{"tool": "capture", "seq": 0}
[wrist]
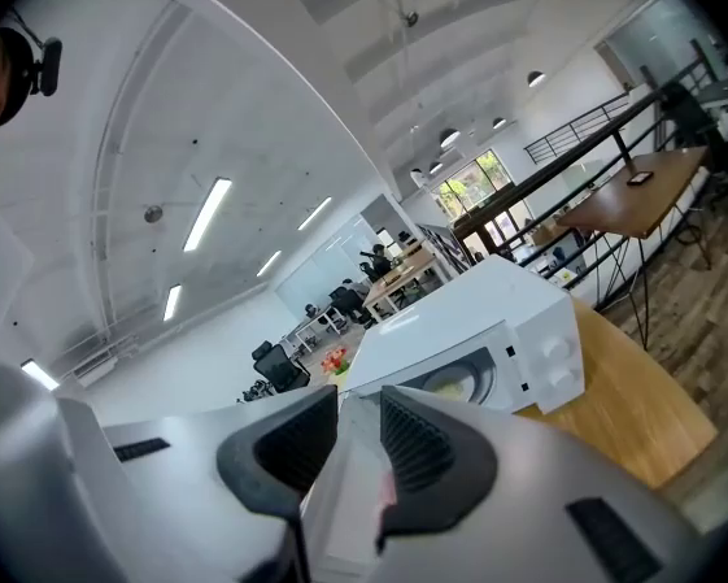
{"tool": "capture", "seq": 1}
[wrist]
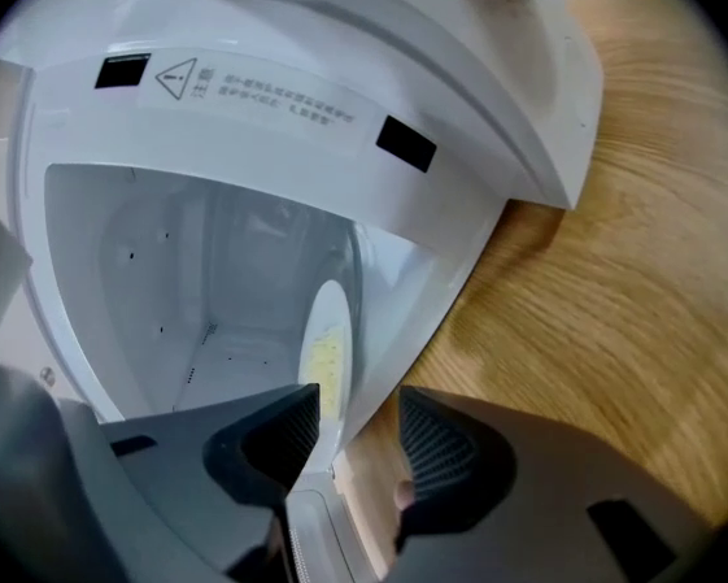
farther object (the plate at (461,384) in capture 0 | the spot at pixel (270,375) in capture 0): the spot at pixel (270,375) in capture 0
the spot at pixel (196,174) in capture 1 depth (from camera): 4.2 cm
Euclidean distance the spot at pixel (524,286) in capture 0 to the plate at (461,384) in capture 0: 28.0 cm
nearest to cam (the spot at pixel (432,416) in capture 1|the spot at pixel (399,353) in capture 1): the spot at pixel (432,416) in capture 1
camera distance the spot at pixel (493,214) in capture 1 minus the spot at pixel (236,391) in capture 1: -16.2 cm
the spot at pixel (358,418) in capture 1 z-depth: 14.4 cm
